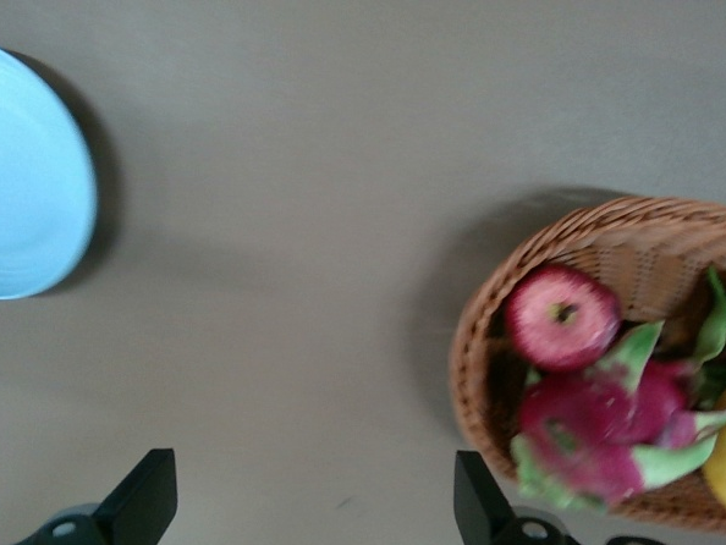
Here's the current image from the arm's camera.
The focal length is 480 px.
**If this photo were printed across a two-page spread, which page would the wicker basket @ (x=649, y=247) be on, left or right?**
Right

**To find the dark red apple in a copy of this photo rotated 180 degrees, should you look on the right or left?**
Left

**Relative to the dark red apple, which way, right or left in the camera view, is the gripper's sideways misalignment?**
Left

